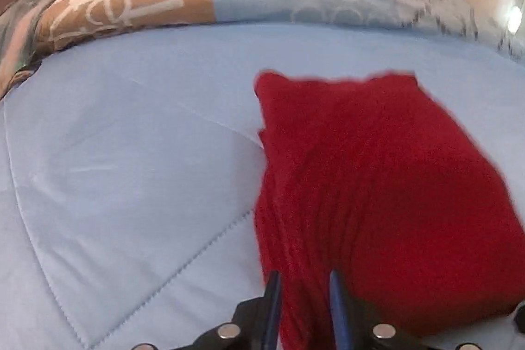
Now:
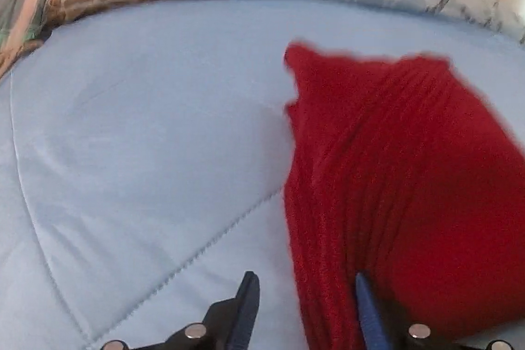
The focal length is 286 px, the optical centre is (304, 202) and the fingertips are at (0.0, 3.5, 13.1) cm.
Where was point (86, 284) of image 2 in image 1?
[83, 300]
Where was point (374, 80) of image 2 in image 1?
[337, 102]
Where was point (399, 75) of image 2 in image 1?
[361, 95]
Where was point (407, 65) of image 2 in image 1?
[373, 84]
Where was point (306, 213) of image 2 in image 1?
[273, 228]
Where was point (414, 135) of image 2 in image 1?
[374, 150]
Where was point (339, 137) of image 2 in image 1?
[302, 157]
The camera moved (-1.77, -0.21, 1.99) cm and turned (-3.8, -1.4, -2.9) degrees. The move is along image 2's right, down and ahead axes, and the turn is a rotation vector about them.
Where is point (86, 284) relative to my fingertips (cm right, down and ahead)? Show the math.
Match in image 1: (83, 300)
Lens distortion: too large to triangulate
Estimated depth ~ 14.3 cm
Right of the camera ~ -14.5 cm
Down from the camera ~ 5.5 cm
From the fingertips = (right, down, depth) - fingertips = (-14.5, 5.5, 14.3) - (0.0, 3.5, 13.1) = (-14.5, 2.0, 1.2) cm
Between the fingers? no
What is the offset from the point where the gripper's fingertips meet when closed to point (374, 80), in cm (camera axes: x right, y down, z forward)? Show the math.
Match in image 1: (337, 102)
Lens distortion: too large to triangulate
Estimated depth ~ 18.0 cm
Right of the camera ~ 4.8 cm
Down from the camera ~ -8.4 cm
From the fingertips = (right, down, depth) - fingertips = (4.8, -8.4, 18.0) - (0.0, 3.5, 13.1) = (4.8, -11.9, 4.9) cm
Between the fingers? no
